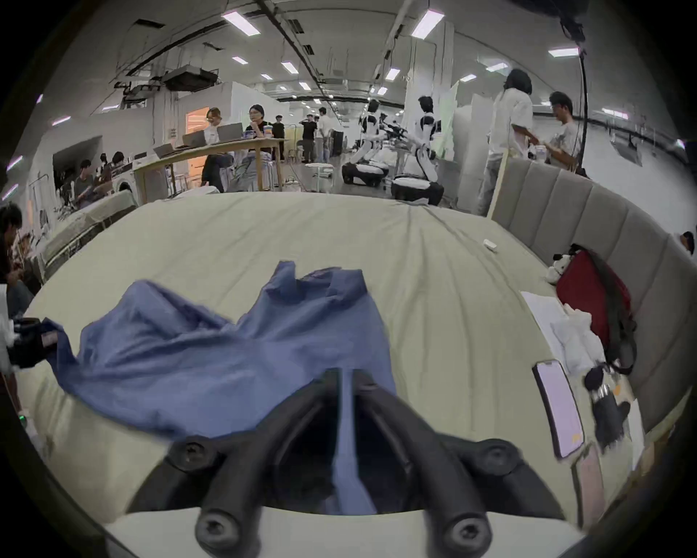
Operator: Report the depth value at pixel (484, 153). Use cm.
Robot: roughly 204.5 cm
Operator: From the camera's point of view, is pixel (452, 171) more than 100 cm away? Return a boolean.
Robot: true
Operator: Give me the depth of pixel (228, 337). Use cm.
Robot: roughly 20.7 cm
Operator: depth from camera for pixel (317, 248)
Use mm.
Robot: roughly 434 mm
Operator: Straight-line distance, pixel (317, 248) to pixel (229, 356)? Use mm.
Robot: roughly 292 mm
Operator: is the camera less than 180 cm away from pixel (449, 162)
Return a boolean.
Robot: false
